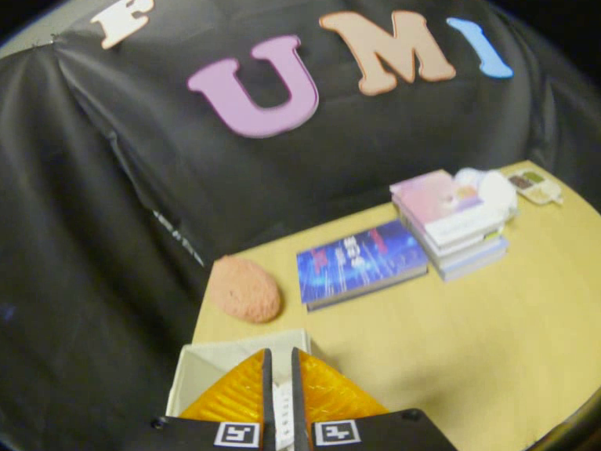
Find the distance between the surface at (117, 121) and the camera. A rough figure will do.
~577 millimeters.
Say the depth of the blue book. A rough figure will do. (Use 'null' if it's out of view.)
~510 millimeters.
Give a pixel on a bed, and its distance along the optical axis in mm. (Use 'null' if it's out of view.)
null
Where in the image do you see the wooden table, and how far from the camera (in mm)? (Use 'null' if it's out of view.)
(479, 332), 315 millimeters
